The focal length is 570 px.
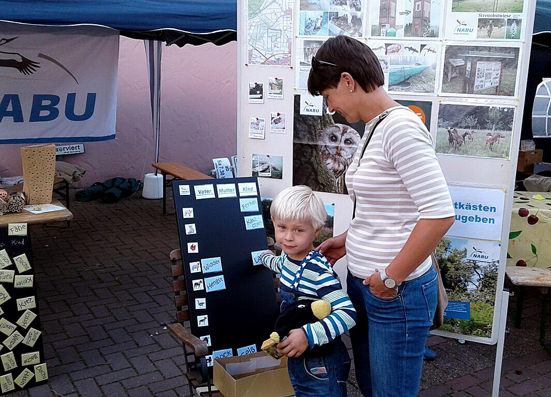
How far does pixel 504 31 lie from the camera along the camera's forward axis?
10.1 ft

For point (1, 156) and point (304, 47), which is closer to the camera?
point (304, 47)

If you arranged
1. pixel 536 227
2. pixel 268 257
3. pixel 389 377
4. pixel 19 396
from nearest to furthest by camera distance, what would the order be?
pixel 389 377, pixel 268 257, pixel 19 396, pixel 536 227

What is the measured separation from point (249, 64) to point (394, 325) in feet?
6.76

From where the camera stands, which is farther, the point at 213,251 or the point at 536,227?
the point at 536,227

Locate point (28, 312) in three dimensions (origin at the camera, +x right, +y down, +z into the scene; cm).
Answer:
(-149, 69, 347)

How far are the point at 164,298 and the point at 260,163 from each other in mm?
1952

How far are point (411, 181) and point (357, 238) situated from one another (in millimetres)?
331

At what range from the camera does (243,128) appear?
11.8 feet

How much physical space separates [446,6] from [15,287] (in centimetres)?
296

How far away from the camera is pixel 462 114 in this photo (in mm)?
3260

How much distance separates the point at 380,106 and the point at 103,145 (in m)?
7.63

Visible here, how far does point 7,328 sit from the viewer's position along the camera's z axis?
340cm

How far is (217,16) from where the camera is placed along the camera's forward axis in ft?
18.3

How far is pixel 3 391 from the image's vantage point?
11.2ft

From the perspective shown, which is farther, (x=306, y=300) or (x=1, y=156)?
(x=1, y=156)

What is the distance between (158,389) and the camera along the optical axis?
3510mm

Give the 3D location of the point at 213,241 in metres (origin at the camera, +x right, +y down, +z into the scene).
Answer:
(-0.32, 0.22, 2.95)

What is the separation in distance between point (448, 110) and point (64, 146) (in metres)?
6.62

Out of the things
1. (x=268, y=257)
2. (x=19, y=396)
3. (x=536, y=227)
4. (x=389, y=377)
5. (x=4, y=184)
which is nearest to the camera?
(x=389, y=377)

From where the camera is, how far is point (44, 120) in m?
6.34

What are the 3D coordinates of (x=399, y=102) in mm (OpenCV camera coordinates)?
(724, -564, 3355)

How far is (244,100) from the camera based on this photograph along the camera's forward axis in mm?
3566
